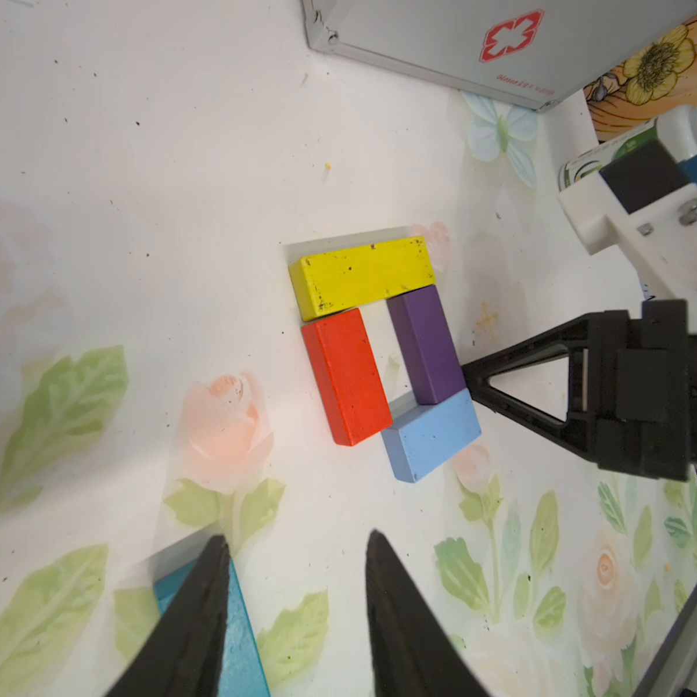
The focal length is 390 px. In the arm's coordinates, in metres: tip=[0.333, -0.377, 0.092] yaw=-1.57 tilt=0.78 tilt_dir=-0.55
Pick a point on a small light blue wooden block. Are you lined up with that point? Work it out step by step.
Small light blue wooden block: pixel (431, 431)
Where the gripper would land if lowered vertically: (209, 494)
Error right in the picture ≈ 0.118 m
Error up in the picture ≈ 0.023 m
Picture right, in the arm's axes = (cos(yaw), sin(yaw)) = (cos(-1.57), sin(-1.57)) = (0.001, -1.000)
Picture up, in the arm's axes = (-sin(yaw), cos(yaw)) = (1.000, 0.001)
Move = error right × picture right + error up × picture up = 0.118 × (0.001, -1.000) + 0.023 × (1.000, 0.001) = (0.023, -0.118) m
Target = tip + move = (0.333, -0.377) + (0.023, -0.118) = (0.356, -0.495) m
Length of the move = √(0.023² + (-0.118)²) = 0.120 m
Lined up (within 0.02 m)? 0.120 ≥ 0.02, so no
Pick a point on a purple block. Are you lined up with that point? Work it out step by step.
Purple block: pixel (423, 332)
Where the gripper would land if lowered vertically: (209, 494)
Error right in the picture ≈ 0.116 m
Error up in the picture ≈ 0.074 m
Picture right, in the arm's axes = (cos(yaw), sin(yaw)) = (cos(-1.57), sin(-1.57)) = (0.001, -1.000)
Picture up, in the arm's axes = (-sin(yaw), cos(yaw)) = (1.000, 0.001)
Move = error right × picture right + error up × picture up = 0.116 × (0.001, -1.000) + 0.074 × (1.000, 0.001) = (0.074, -0.116) m
Target = tip + move = (0.333, -0.377) + (0.074, -0.116) = (0.407, -0.493) m
Length of the move = √(0.074² + (-0.116)²) = 0.138 m
Lined up (within 0.02 m)? 0.138 ≥ 0.02, so no
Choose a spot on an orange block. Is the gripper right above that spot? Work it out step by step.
Orange block: pixel (357, 410)
Where the gripper would land if lowered vertically: (209, 494)
Error right in the picture ≈ 0.068 m
Error up in the picture ≈ 0.033 m
Picture right, in the arm's axes = (cos(yaw), sin(yaw)) = (cos(-1.57), sin(-1.57)) = (0.001, -1.000)
Picture up, in the arm's axes = (-sin(yaw), cos(yaw)) = (1.000, 0.001)
Move = error right × picture right + error up × picture up = 0.068 × (0.001, -1.000) + 0.033 × (1.000, 0.001) = (0.033, -0.068) m
Target = tip + move = (0.333, -0.377) + (0.033, -0.068) = (0.366, -0.445) m
Length of the move = √(0.033² + (-0.068)²) = 0.076 m
Lined up (within 0.02 m)? 0.076 ≥ 0.02, so no
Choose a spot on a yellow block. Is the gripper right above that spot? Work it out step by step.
Yellow block: pixel (345, 279)
Where the gripper would land if lowered vertically: (209, 494)
Error right in the picture ≈ 0.063 m
Error up in the picture ≈ 0.096 m
Picture right, in the arm's axes = (cos(yaw), sin(yaw)) = (cos(-1.57), sin(-1.57)) = (0.001, -1.000)
Picture up, in the arm's axes = (-sin(yaw), cos(yaw)) = (1.000, 0.001)
Move = error right × picture right + error up × picture up = 0.063 × (0.001, -1.000) + 0.096 × (1.000, 0.001) = (0.096, -0.063) m
Target = tip + move = (0.333, -0.377) + (0.096, -0.063) = (0.429, -0.440) m
Length of the move = √(0.096² + (-0.063)²) = 0.115 m
Lined up (within 0.02 m)? 0.115 ≥ 0.02, so no
